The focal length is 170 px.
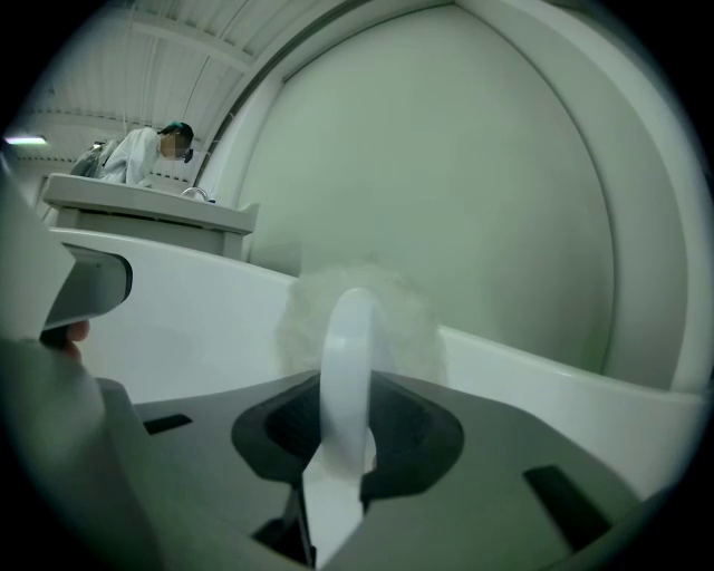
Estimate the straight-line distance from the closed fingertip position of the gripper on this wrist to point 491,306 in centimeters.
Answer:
29.9

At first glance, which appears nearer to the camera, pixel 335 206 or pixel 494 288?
pixel 494 288

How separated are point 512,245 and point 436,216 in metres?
0.159

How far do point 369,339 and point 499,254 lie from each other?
0.315m

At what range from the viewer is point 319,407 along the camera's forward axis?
8.8cm

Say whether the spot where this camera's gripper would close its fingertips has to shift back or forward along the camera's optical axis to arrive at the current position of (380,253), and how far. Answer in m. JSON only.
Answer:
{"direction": "forward", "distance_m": 0.264}

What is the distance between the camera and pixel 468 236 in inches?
11.20

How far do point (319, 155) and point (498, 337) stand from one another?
704 mm

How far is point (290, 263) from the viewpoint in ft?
1.703

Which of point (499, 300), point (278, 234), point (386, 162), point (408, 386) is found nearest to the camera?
point (408, 386)

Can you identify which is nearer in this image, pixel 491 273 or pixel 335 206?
pixel 491 273

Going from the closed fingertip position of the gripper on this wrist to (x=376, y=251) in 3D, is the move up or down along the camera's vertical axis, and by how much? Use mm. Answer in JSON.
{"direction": "up", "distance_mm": 135}

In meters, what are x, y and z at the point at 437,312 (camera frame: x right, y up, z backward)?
(0.157, -0.050, -0.310)

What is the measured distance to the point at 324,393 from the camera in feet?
0.291

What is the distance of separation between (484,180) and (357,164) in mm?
319

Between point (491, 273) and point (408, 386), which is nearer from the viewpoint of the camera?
point (408, 386)

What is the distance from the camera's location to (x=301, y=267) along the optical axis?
1.615 feet

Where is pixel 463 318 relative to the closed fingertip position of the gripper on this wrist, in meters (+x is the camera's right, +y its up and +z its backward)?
(0.207, -0.006, -0.180)

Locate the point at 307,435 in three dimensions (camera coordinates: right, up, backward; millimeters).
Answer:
(-28, -83, -75)

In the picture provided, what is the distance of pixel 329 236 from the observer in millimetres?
443

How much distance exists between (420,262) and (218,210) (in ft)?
1.510

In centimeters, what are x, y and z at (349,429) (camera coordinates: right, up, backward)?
(-0.5, -8.7, -8.5)

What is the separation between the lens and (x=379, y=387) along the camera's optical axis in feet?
0.284

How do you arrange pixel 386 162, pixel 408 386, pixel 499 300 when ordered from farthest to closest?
pixel 386 162, pixel 499 300, pixel 408 386

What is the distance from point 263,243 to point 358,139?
505 millimetres

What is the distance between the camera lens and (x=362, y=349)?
94 millimetres

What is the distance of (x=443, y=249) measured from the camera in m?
0.307
